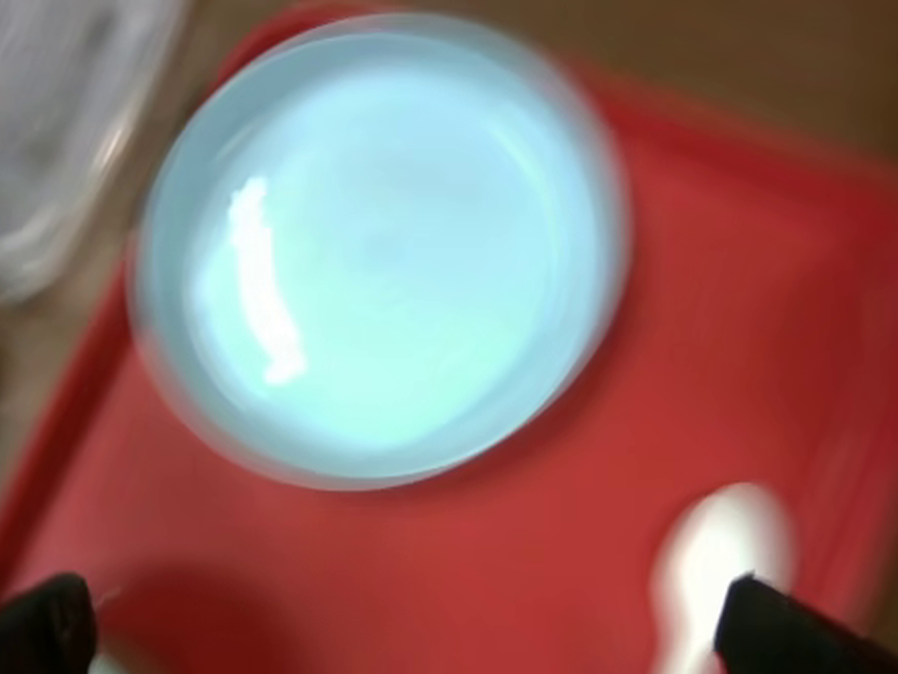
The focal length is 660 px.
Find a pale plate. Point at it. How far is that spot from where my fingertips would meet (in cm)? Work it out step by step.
Where the fingertips would meet: at (405, 607), depth ≈ 9.5 cm
Pale plate: at (373, 245), depth ≈ 27.4 cm
Forward = object depth - fingertip depth = 27.4 - 9.5 = 17.9 cm
Right of the fingertips ≈ -1.3 cm
Down from the fingertips ≈ -8.4 cm
Total distance = √(forward² + right² + down²) = √(17.9² + (-1.3)² + (-8.4)²) = 19.8 cm
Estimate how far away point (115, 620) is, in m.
0.264
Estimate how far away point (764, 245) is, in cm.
25.2
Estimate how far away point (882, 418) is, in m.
0.231
